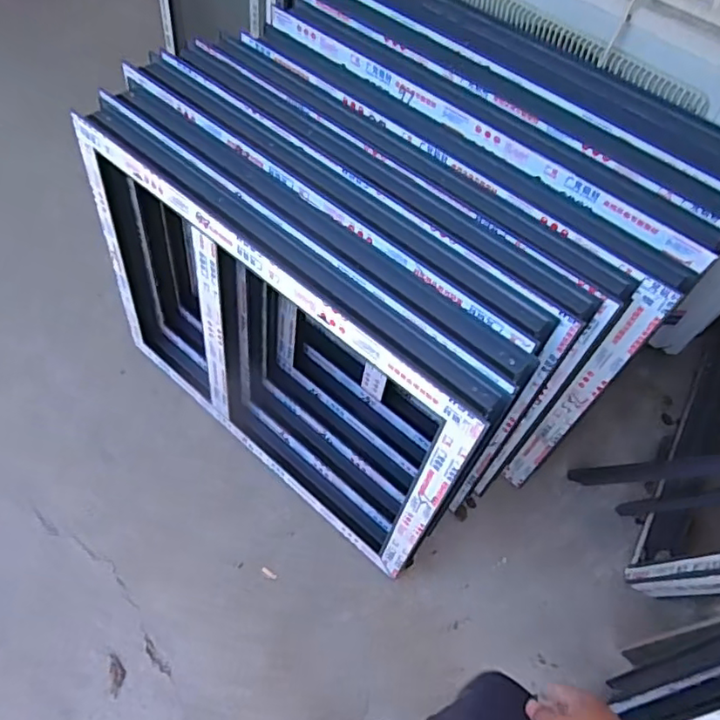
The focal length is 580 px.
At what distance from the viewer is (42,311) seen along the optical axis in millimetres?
1766

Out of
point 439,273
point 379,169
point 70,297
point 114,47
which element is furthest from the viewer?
point 114,47

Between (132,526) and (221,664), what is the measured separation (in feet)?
1.329

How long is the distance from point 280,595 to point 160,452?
492 millimetres

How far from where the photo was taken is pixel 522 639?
1320 millimetres

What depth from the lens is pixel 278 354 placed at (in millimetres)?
1513

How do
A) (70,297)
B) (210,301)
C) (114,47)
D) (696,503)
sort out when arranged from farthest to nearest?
1. (114,47)
2. (70,297)
3. (696,503)
4. (210,301)

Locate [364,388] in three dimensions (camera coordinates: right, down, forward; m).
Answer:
(0.012, 0.074, 1.511)

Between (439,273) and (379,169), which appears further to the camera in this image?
(379,169)

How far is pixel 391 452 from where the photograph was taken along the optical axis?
4.785ft

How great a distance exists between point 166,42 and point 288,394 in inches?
55.72

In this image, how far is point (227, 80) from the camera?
1.147 meters

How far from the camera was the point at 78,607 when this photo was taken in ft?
4.541

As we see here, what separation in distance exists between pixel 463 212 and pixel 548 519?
844mm

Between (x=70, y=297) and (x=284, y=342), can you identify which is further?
(x=70, y=297)

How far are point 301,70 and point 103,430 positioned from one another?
1.052 meters

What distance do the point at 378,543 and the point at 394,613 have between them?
166 millimetres

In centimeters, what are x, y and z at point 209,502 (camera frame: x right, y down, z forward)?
(-38.4, 36.4, 148.1)

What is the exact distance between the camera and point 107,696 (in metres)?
1.283

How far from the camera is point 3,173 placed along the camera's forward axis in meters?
2.059

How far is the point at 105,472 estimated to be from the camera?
5.028ft

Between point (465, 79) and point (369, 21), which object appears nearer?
point (465, 79)

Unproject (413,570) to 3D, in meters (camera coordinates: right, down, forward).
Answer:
(0.129, 0.507, 1.396)
